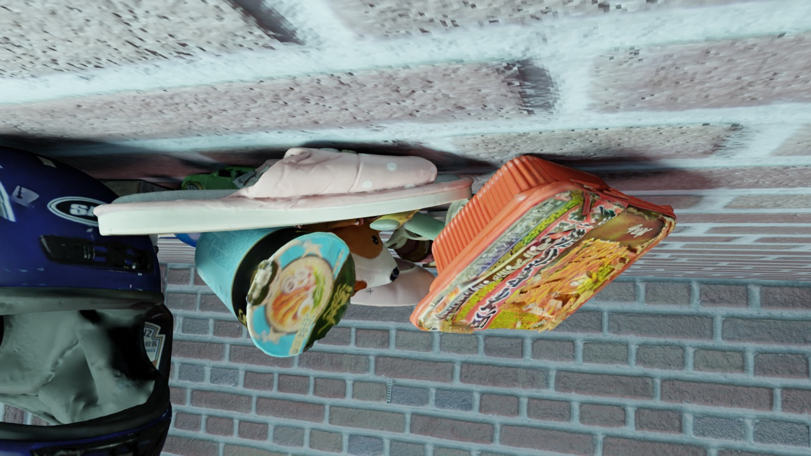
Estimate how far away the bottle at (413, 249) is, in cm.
92.5
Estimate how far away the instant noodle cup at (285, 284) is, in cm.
51.5
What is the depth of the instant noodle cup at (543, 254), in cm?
45.8
